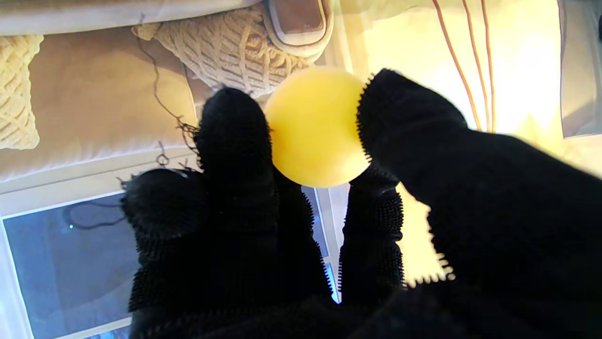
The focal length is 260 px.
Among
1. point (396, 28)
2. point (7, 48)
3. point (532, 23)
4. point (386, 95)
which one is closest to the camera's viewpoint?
point (386, 95)

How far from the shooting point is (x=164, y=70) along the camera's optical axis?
433mm

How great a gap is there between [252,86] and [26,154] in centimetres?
37.0

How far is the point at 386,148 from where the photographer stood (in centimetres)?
7.1

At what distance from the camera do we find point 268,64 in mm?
470

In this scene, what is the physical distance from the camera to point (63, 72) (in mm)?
403

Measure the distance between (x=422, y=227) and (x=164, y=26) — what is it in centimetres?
62.9

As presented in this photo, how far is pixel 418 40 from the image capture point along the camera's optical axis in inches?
21.52

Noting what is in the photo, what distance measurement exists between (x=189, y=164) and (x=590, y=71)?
3.560 ft

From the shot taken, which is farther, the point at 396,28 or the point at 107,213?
the point at 396,28

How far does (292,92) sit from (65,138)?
47.8 cm

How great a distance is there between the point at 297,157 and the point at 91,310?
514 mm

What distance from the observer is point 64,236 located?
1.326ft

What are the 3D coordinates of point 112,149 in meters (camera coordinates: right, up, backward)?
(-0.305, 0.033, -0.415)

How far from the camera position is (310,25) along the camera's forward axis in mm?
481

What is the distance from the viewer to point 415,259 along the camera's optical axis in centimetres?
55.3

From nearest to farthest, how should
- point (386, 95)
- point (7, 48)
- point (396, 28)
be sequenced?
1. point (386, 95)
2. point (7, 48)
3. point (396, 28)

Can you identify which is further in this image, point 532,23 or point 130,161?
point 532,23

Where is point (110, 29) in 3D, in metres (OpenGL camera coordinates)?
(-0.309, 0.229, -0.415)

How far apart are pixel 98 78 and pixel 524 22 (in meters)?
0.94

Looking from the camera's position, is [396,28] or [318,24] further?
[396,28]

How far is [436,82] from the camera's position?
0.56m

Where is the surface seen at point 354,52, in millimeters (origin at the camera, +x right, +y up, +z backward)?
(109, 232, -508)
